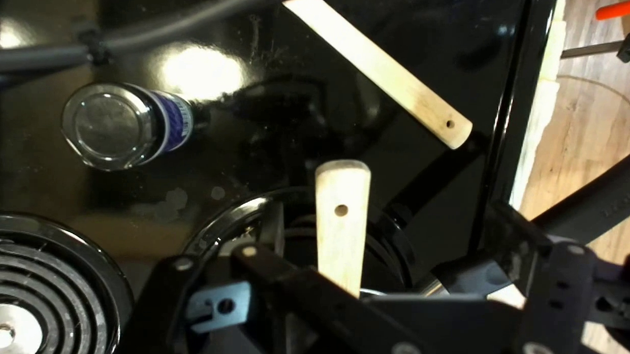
Input: What's the distance from my viewpoint to the wooden spoon at x=343, y=232?
Output: Approximately 17.7 cm.
Input: What's the distance from my viewpoint to the surface at x=378, y=244?
Output: Approximately 32.1 cm.
Input: What's the distance from my viewpoint to the surface at x=436, y=213?
Output: Approximately 33.8 cm.
Input: What's the distance from my viewpoint to the surface at x=605, y=192?
Output: Approximately 23.5 cm.
